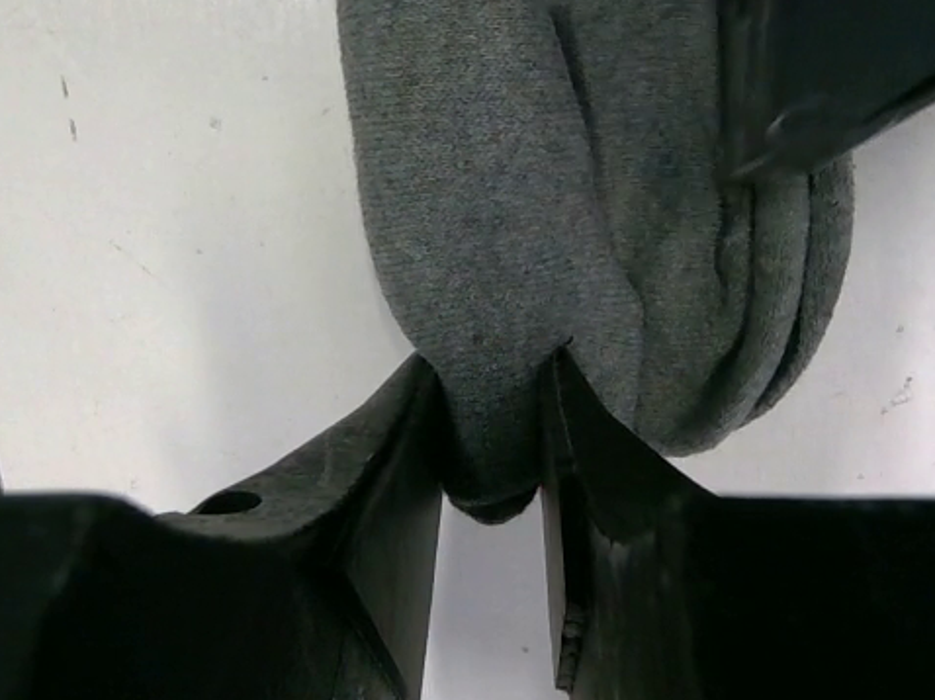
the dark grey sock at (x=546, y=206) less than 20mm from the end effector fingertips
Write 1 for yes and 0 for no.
0

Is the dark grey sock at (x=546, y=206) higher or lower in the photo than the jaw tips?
higher

